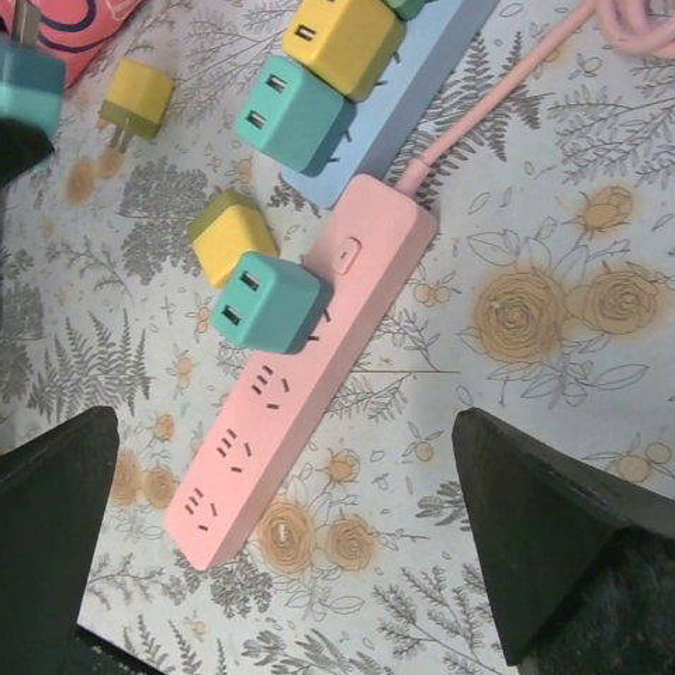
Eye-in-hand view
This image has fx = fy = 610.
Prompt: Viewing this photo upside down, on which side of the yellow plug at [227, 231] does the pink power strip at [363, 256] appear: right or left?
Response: Left.

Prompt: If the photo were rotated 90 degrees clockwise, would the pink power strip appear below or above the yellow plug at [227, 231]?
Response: Below.

